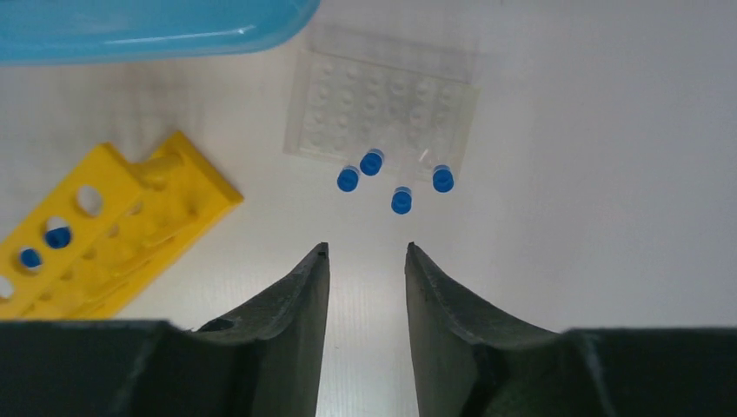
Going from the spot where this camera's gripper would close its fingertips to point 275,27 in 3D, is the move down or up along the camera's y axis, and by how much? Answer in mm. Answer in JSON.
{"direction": "up", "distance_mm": 91}

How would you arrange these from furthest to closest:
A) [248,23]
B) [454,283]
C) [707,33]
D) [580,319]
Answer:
[580,319] > [707,33] > [248,23] > [454,283]

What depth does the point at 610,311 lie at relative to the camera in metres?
0.34

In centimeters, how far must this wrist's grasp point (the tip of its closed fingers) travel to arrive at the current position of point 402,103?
18.3

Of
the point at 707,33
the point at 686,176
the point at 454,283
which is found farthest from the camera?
the point at 686,176

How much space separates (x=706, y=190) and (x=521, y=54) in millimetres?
196

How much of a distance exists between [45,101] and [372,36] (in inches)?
10.89

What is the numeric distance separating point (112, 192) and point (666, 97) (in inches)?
16.08

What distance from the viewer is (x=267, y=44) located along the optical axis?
158 millimetres

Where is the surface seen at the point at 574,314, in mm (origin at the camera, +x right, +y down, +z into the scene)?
(186, 97, 341)

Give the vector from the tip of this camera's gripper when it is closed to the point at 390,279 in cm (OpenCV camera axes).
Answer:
(1.9, 4.7, 18.9)

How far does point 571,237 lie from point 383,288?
0.17m

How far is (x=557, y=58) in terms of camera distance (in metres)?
0.29

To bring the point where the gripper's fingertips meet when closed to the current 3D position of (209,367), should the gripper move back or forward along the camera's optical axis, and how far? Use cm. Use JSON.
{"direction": "back", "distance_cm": 10.5}

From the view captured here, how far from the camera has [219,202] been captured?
1.020ft

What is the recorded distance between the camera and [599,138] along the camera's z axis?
0.994 feet

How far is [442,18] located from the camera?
0.936 ft

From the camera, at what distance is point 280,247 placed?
1.097 feet

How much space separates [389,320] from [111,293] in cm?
25.1

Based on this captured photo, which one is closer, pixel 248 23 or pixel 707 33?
pixel 248 23

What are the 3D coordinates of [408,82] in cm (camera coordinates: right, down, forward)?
(2.9, -10.0, 29.6)

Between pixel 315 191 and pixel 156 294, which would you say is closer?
pixel 315 191

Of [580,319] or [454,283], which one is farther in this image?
[580,319]

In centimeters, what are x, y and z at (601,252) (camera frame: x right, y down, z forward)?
(20.2, 3.8, 32.6)

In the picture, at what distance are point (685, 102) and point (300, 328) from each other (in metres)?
0.36

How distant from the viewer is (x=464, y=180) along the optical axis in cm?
31.5

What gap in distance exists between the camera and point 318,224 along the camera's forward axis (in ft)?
1.08
